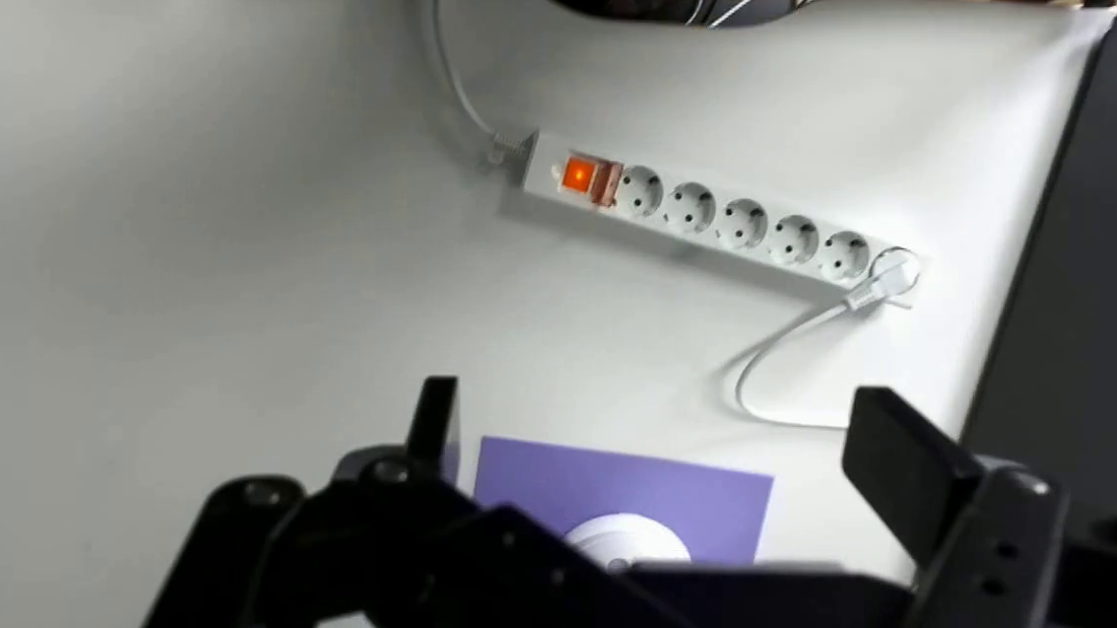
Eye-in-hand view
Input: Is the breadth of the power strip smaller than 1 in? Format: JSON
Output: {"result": false}
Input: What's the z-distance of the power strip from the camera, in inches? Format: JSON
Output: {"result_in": 22.0}
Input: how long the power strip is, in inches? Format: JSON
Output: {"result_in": 11.1}
